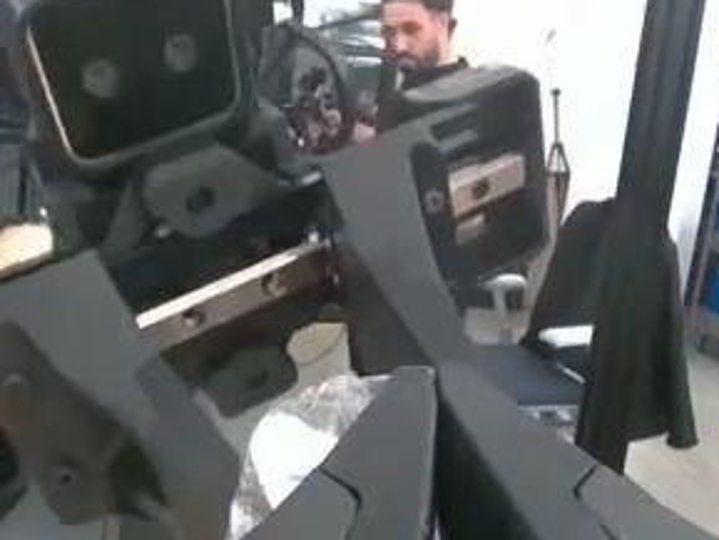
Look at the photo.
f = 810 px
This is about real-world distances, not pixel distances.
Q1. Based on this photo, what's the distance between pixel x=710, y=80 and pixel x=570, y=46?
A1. 0.78 m

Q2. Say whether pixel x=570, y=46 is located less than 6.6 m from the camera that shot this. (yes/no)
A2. Yes

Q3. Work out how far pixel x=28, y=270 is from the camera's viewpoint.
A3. 0.16 m

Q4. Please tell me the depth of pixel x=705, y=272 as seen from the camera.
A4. 4.72 m

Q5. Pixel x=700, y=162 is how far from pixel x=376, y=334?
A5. 4.69 m

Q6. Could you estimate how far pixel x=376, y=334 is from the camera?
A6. 0.18 m

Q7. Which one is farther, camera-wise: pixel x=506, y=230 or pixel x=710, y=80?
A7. Pixel x=710, y=80

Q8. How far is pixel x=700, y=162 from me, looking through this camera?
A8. 4.43 m

